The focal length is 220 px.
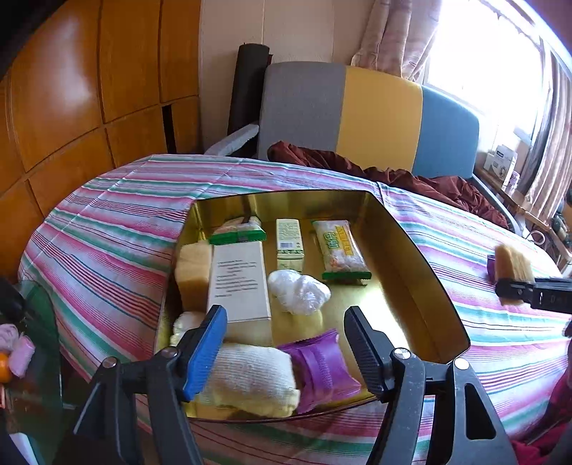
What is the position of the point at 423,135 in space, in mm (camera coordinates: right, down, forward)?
(643, -534, 767)

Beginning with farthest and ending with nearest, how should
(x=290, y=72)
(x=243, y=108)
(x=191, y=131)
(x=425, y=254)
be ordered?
(x=191, y=131), (x=243, y=108), (x=290, y=72), (x=425, y=254)

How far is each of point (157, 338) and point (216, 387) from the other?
0.199ft

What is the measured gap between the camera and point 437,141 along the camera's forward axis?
0.759 meters

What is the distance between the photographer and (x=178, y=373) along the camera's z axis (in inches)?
2.59

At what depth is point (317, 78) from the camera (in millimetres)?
767

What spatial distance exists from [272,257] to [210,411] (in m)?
0.199

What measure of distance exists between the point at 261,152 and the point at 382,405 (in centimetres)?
107.5

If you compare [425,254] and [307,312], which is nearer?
[307,312]

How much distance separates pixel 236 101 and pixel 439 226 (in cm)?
107.5

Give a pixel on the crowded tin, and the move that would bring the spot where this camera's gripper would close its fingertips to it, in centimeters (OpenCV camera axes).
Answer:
(422, 279), offset (16.3, 0.0, 9.2)

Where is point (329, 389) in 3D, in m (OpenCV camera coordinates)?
(0.034, 0.106, 0.140)

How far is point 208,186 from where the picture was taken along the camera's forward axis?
42.8 centimetres

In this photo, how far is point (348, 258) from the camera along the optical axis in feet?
0.851

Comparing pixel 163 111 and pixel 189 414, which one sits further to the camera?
pixel 163 111

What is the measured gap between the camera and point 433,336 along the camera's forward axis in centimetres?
19.6

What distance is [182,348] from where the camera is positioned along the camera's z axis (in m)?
0.076

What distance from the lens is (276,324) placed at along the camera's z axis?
21.8cm
